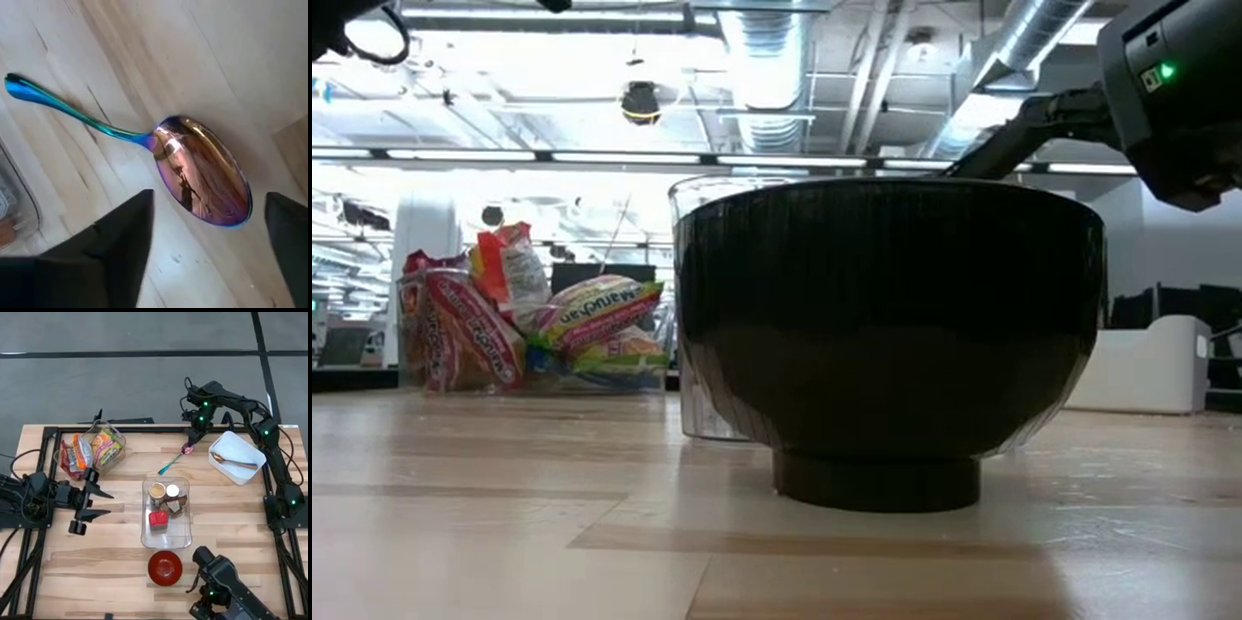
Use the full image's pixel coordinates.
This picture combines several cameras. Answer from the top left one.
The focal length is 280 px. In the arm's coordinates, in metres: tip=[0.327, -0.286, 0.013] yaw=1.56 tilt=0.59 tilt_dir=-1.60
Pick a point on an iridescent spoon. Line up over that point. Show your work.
Iridescent spoon: pixel (202, 181)
Going straight down, the gripper lands at: (211, 202)
Offset right in the picture: about -0.005 m
Offset up in the picture: about 0.007 m
Picture right, in the arm's axes = (cos(yaw), sin(yaw)) = (cos(1.56), sin(1.56)) = (0.011, 1.000)
Picture up, in the arm's axes = (-sin(yaw), cos(yaw)) = (-1.000, 0.011)
Move = offset right * picture right + offset up * picture up = -0.005 * (0.011, 1.000) + 0.007 * (-1.000, 0.011) = (-0.007, -0.005) m
Goal = tip + move = (0.327, -0.286) + (-0.007, -0.005) = (0.320, -0.291) m
Distance to move = sqrt((-0.007)^2 + (-0.005)^2) = 0.009 m
Lined up before moving (within 0.02 m)? 0.009 < 0.02, so yes
